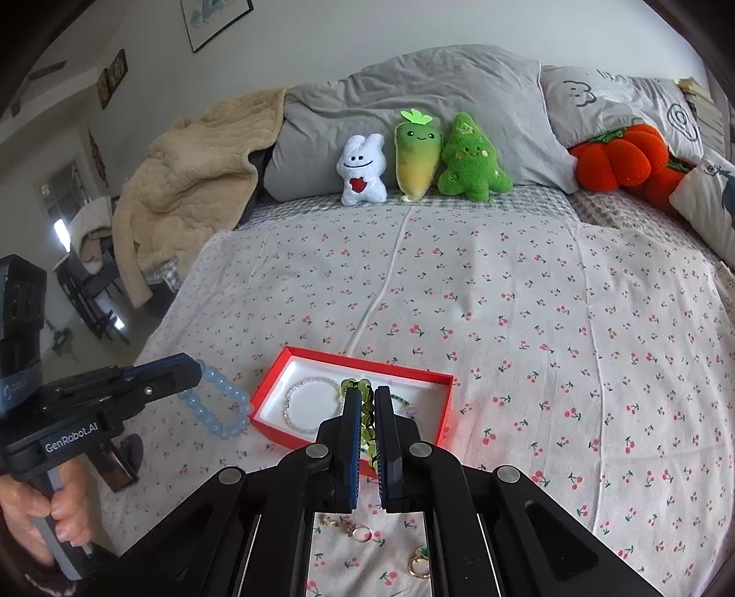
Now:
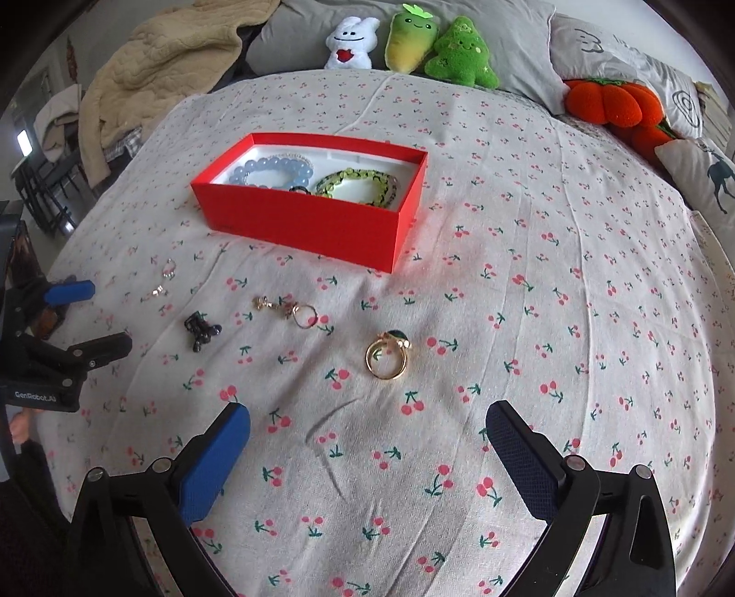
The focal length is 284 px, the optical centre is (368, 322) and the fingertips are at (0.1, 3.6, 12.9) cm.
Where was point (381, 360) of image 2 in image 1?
[420, 563]
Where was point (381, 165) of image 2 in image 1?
[412, 387]
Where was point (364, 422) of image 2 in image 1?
out of view
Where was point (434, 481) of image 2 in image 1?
out of view
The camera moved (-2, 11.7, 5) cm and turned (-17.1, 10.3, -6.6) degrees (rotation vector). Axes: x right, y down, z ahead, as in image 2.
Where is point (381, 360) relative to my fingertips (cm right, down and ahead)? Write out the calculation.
In image 1: (420, 563)
Lens distortion: too large to triangulate
Depth by eye ≈ 16.6 cm
Right of the camera = (x - centre x) · depth / focal length = (381 - 368) · 16.6 / 284 = 0.8 cm
Down from the camera = (y - centre y) · depth / focal length = (360 - 322) · 16.6 / 284 = 2.2 cm
From the fingertips = (right, down, depth) - fingertips = (0.8, 2.2, 16.6) - (0.1, 3.6, 12.9) = (0.7, -1.4, 3.7) cm
Is that point where the fingertips would close? no
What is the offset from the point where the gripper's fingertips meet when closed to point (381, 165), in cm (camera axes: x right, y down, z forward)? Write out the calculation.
In image 1: (412, 387)
Lens distortion: too large to triangulate
Depth by eye ≈ 21.2 cm
Right of the camera ≈ 1.1 cm
Down from the camera ≈ -13.3 cm
From the fingertips = (right, down, depth) - fingertips = (1.1, -13.3, 21.2) - (0.1, 3.6, 12.9) = (1.0, -16.9, 8.3) cm
Is that point where the fingertips would close? no
